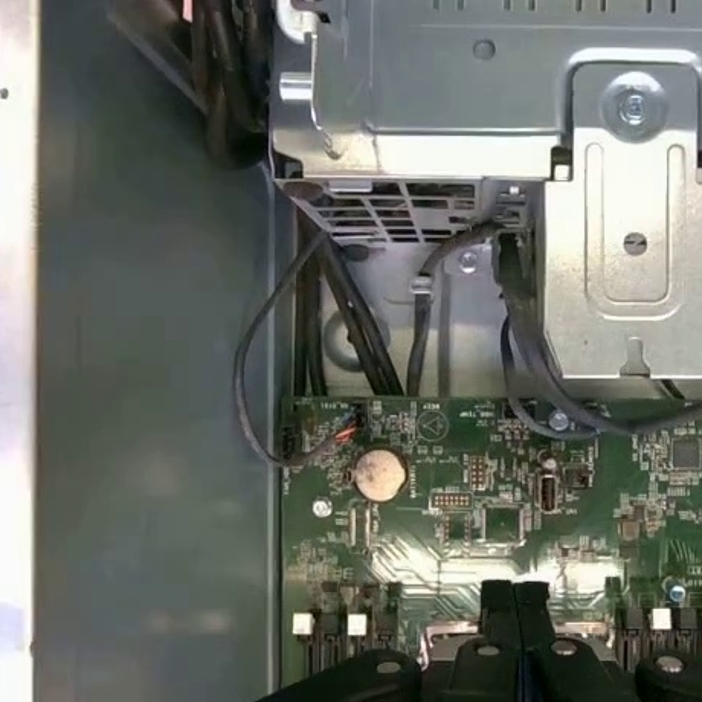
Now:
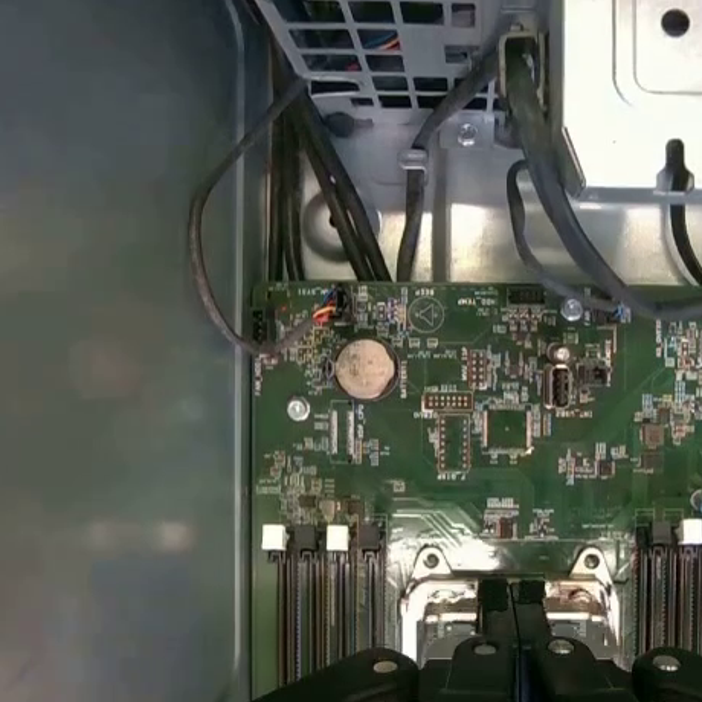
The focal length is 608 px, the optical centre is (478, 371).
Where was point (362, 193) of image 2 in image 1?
[375, 311]
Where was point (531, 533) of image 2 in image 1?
hidden
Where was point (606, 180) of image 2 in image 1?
[580, 373]
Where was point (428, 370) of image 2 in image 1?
[434, 473]
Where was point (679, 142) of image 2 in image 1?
[639, 341]
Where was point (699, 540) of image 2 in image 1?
[667, 626]
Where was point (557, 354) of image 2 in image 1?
[546, 464]
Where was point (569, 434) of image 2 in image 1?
[557, 528]
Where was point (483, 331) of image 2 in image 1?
[481, 440]
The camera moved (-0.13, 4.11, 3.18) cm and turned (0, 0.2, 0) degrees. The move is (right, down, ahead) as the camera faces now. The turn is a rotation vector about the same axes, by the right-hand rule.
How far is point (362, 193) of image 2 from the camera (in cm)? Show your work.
In image 1: (375, 311)
Lens distortion: small
Corrected for the turn = (375, 311) rotated by (0, -0.2, 0) degrees = (373, 311)
Parallax in y = 311 - 193 = 118 px
Pixels from centre = 311 - 371 = -60 px
Depth = (focal length · move down - pixels from centre · move ahead) / parallax = (608 · 4.11 - (-60) · 3.18) / 118 = (2498.88 - (-190.8)) / 118 = 2689.68 / 118 = 22.8 cm
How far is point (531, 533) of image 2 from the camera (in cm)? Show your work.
In image 1: hidden, so can't triangulate
Estimated depth ≈ 21.1 cm
